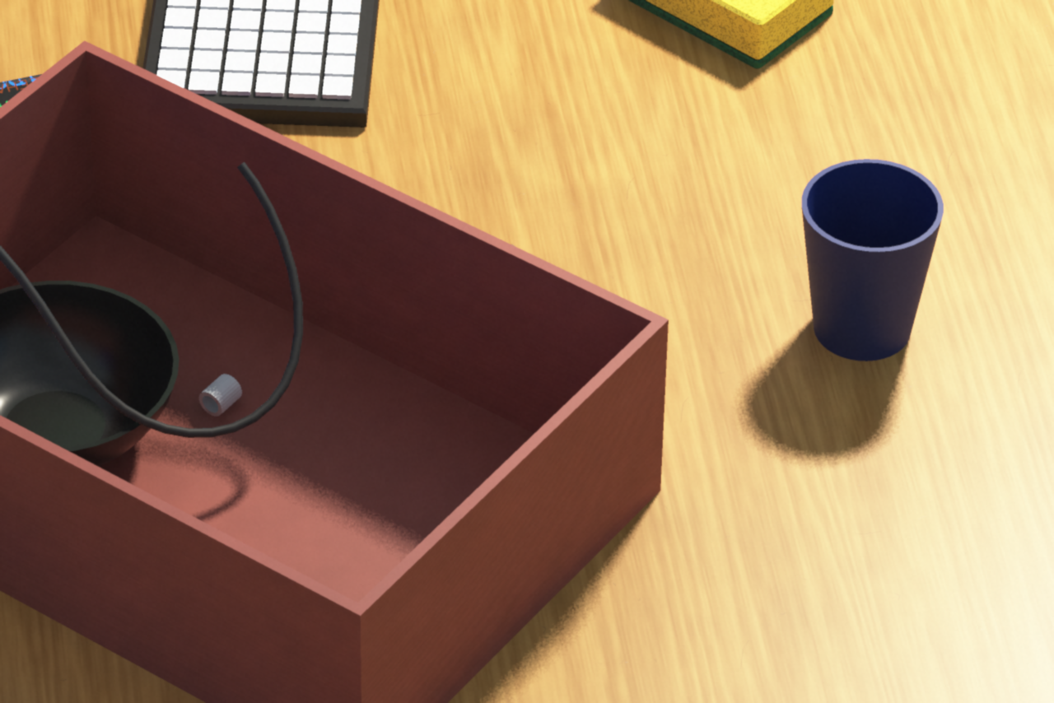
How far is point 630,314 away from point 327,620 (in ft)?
0.83

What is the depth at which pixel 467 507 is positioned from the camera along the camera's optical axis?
235.0cm

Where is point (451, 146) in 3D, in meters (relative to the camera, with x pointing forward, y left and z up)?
(2.738, 0.043, 0.115)

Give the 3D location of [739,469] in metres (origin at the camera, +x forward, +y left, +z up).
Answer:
(2.547, -0.111, -0.062)

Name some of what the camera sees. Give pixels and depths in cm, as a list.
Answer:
- bowl (107, 350): 257.6 cm
- cap (220, 395): 255.8 cm

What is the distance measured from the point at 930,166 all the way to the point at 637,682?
0.44 metres

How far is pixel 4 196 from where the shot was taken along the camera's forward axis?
2598mm

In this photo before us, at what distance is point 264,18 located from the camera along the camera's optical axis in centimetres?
279.9

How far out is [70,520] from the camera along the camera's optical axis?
2397 millimetres

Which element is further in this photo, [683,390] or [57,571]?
[683,390]

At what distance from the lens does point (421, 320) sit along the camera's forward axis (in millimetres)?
2564

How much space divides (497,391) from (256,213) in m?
0.17

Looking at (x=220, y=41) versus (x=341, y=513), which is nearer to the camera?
(x=341, y=513)

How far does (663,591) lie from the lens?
2.48 metres

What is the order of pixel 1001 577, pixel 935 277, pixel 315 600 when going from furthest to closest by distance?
pixel 935 277
pixel 1001 577
pixel 315 600

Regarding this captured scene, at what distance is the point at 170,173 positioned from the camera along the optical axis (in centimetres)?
262.3

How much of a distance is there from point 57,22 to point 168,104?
0.25 metres

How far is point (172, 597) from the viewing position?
7.813ft
